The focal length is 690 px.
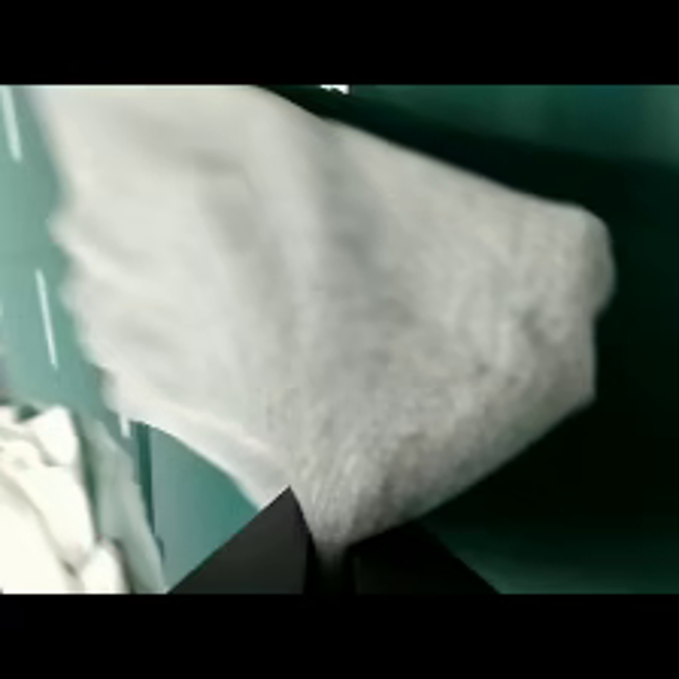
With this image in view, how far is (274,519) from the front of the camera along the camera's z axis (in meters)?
0.14

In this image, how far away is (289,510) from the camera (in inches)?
5.58

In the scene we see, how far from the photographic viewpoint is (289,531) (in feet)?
0.43
